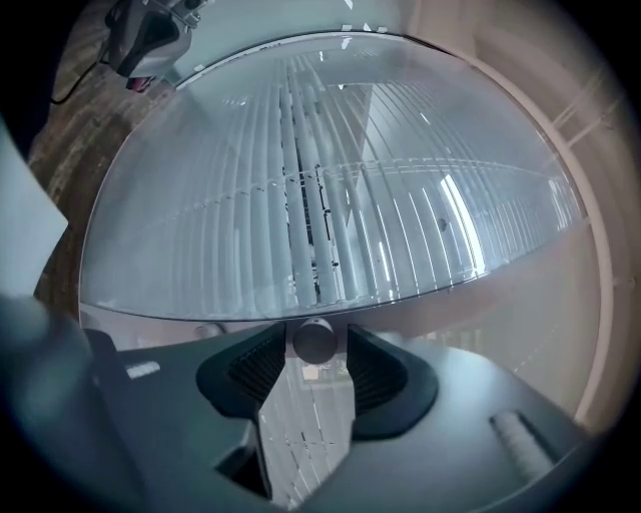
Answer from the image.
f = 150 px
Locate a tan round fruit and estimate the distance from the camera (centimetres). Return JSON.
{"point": null, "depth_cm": null}

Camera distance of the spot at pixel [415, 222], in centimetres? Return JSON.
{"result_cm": 13.7}

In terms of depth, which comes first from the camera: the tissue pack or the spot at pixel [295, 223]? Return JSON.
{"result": null}

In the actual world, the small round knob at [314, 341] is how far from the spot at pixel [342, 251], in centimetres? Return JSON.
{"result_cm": 7.9}

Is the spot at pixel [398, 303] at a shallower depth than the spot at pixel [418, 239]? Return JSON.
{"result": true}

